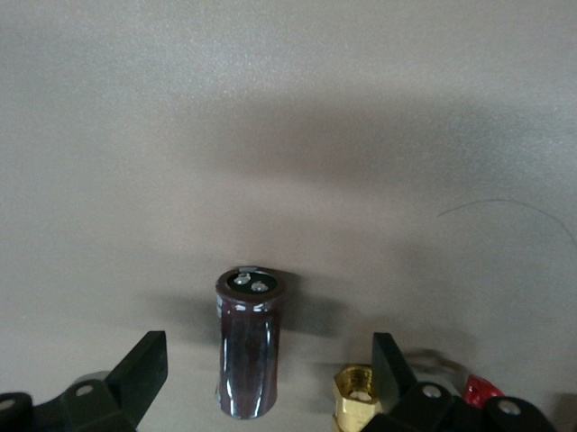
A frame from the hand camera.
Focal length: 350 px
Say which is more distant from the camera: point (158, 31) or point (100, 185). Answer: point (100, 185)
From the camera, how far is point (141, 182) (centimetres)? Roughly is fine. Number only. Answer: 15
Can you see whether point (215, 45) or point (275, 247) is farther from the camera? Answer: point (275, 247)
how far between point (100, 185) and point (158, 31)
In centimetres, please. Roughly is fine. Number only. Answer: 7
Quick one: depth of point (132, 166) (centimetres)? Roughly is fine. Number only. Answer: 15
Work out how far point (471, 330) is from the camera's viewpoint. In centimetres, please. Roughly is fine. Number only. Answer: 17
